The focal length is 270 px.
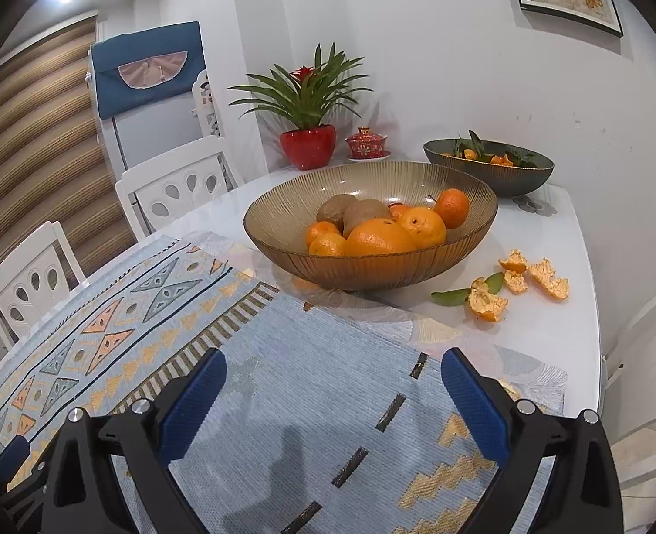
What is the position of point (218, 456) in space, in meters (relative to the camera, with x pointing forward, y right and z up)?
(0.126, -0.069, -0.116)

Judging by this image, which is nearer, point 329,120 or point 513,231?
point 513,231

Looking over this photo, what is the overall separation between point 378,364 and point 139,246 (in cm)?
56.9

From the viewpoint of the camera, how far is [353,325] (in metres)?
0.201

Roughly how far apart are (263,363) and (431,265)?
0.461ft

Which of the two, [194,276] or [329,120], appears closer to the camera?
[194,276]

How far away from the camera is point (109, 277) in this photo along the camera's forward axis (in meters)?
0.374

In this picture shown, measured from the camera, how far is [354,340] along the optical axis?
7.40 inches

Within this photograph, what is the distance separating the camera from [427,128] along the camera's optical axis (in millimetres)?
593

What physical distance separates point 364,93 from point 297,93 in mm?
188

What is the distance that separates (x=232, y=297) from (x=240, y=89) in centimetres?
57.9

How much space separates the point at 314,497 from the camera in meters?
0.102

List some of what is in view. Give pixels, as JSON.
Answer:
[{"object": "ribbed amber glass bowl", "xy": [367, 267]}]

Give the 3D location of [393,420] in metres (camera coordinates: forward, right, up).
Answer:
(0.133, 0.037, -0.088)

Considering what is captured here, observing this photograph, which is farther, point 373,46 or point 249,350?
point 373,46

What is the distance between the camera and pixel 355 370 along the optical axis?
6.60 inches

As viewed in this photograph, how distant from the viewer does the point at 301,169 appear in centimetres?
72.3

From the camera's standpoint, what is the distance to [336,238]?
24.3 cm
